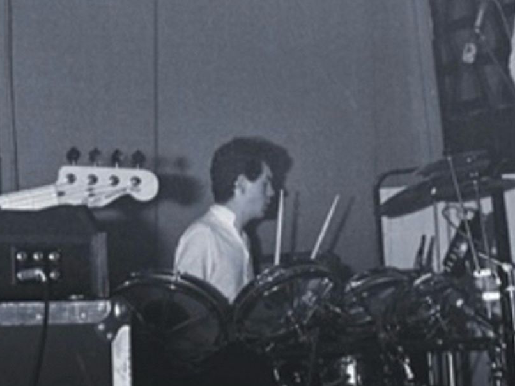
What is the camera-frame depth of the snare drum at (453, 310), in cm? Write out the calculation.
Opposite edges: (401, 322), (492, 322)
Real size parallel to the image plane: about 30.3 cm
Size in the image = 492 - 401 = 91 px
Focal length: about 1210 px
Depth = focal length * real size / size in the image = 1210 * 30.3 / 91 = 402.9 cm
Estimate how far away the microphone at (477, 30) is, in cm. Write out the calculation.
Opposite edges: (484, 0), (467, 65)
Real size parallel to the image plane: about 24.8 cm
Size in the image = sqrt((484 - 467)^2 + (65 - 0)^2) = 67 px
Depth = focal length * real size / size in the image = 1210 * 24.8 / 67 = 447.9 cm
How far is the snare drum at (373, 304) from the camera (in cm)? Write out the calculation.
Opposite edges: (340, 298), (409, 298)
Real size parallel to the image plane: about 22.5 cm
Size in the image = 409 - 340 = 69 px
Depth = focal length * real size / size in the image = 1210 * 22.5 / 69 = 394.6 cm
